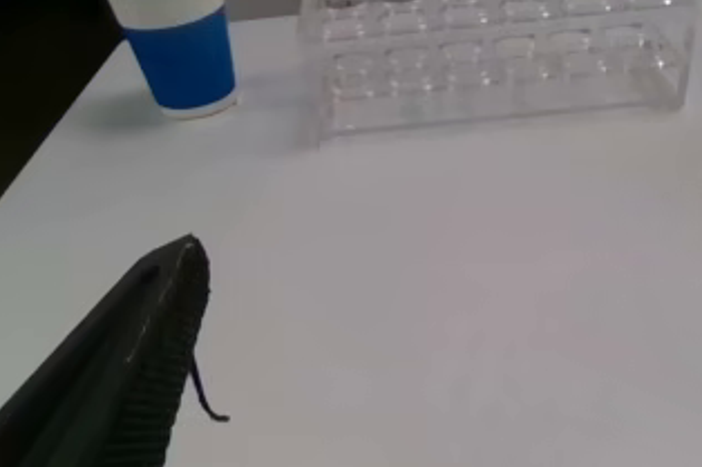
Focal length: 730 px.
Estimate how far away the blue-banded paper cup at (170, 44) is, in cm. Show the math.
Real size ≈ 6.3 cm
Edges: (132, 50), (227, 37)
Size in the image = sqrt((227 - 132)^2 + (50 - 37)^2) = 96 px
Depth = focal length * real size / size in the image = 730 * 6.3 / 96 = 47.9 cm
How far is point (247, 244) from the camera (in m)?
0.390
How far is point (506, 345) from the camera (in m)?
0.315
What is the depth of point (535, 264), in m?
0.354
